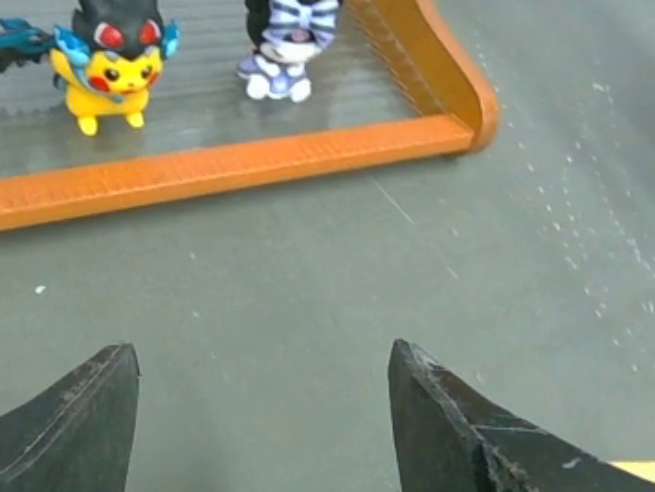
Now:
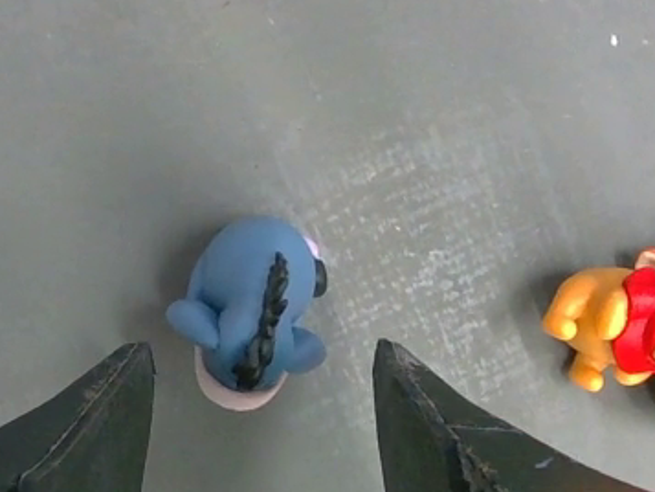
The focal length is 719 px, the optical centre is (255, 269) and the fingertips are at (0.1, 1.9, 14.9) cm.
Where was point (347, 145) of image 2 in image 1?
[287, 453]
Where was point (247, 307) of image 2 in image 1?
out of view
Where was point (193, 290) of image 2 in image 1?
out of view
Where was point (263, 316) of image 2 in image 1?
out of view
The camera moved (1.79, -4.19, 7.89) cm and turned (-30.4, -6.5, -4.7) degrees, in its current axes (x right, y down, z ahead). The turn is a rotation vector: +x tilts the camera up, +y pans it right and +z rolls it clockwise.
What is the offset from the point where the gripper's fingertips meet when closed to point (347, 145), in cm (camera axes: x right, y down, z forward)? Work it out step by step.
Match in image 1: (287, 453)
Lens distortion: small
With the camera's turn undone = (287, 453) rotated by (30.4, 6.5, 4.7) degrees = (373, 68)
Parallax in y = 68 - 145 = -77 px
Pixels from centre = 68 - 269 = -201 px
Depth = (focal length × move down - pixels from centre × move ahead) / parallax = (719 × (-4.19) - (-201) × 7.89) / (-77) = (-3012.61 - (-1585.89)) / (-77) = -1426.72 / (-77) = 18.5 cm
Right of the camera = (x - centre x) × depth / focal length = (347 - 255) × 18.5 / 719 = 2.4 cm
Down from the camera = (y - centre y) × depth / focal length = (145 - 269) × 18.5 / 719 = -3.2 cm
From the fingertips = (right, down, depth) - fingertips = (2.4, -3.2, 18.5) - (0.1, 1.9, 14.9) = (2.3, -5.1, 3.6) cm
Between the fingers? no
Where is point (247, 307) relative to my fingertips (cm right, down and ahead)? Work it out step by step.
Match in image 1: out of view, so can't triangulate
Depth by eye ≈ 14.2 cm
Right of the camera = (x - centre x) × depth / focal length = (247 - 255) × 14.2 / 719 = -0.2 cm
Down from the camera = (y - centre y) × depth / focal length = (307 - 269) × 14.2 / 719 = 0.8 cm
From the fingertips = (right, down, depth) - fingertips = (-0.2, 0.8, 14.2) - (0.1, 1.9, 14.9) = (-0.3, -1.1, -0.7) cm
Between the fingers? maybe
